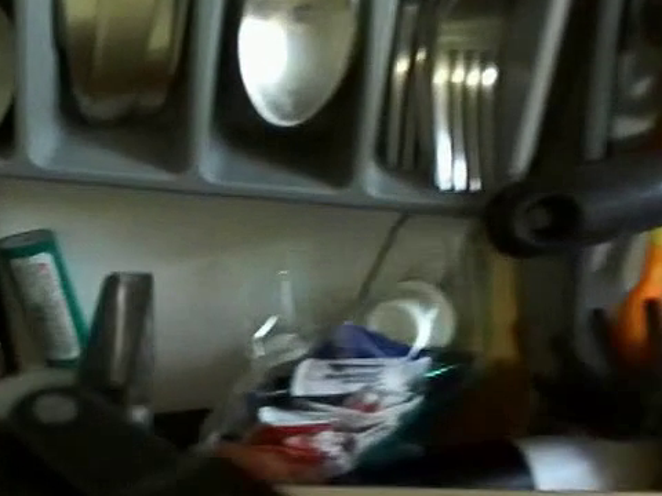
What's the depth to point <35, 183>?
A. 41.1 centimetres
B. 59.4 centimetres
A
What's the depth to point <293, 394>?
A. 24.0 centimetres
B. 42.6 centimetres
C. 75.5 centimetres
B
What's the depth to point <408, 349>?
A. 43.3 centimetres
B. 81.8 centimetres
A
